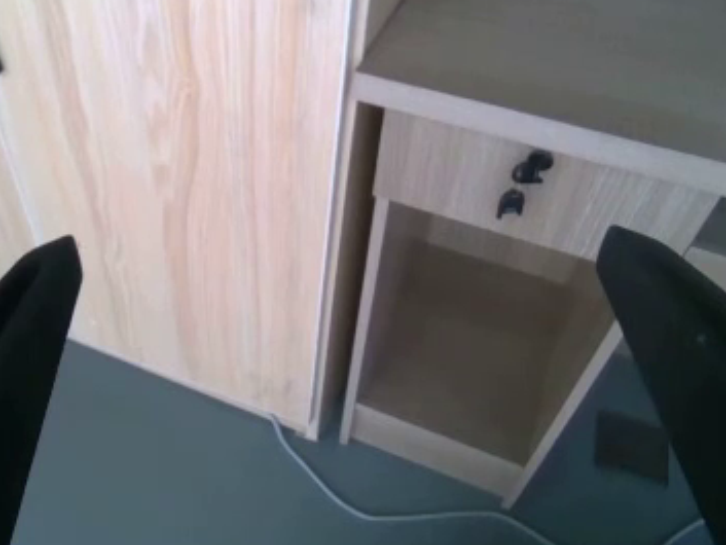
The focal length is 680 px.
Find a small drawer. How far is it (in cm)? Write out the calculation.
Position in the image: (449, 165)
Endpoints: (381, 155), (691, 237)
Size in the image = sqrt((691 - 381)^2 + (237 - 155)^2) = 321 px
Actual size ≈ 28.7 cm
Distance = focal length * actual size / size in the image = 680 * 28.7 / 321 = 60.8 cm
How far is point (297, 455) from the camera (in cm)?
109.3
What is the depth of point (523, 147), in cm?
59.1
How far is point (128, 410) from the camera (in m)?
1.135
